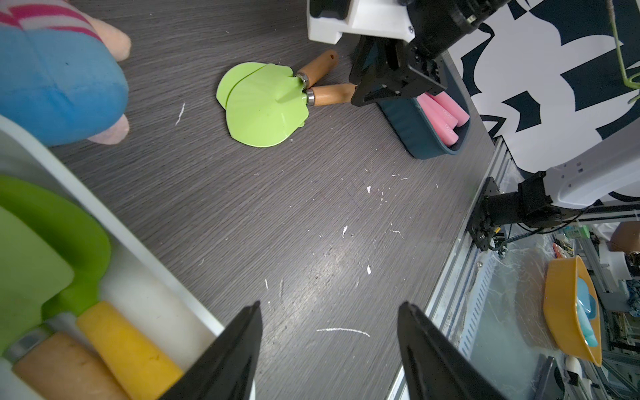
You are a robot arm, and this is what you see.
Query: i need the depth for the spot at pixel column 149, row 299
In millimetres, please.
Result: 169 millimetres
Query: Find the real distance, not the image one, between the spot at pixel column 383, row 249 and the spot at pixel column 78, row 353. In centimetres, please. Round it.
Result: 29 centimetres
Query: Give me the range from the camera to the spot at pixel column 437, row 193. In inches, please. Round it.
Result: 17 inches
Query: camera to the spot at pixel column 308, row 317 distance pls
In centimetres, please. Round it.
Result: 24 centimetres
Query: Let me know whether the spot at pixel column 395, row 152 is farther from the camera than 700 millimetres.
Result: Nope
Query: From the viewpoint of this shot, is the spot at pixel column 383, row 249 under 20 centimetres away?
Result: Nope
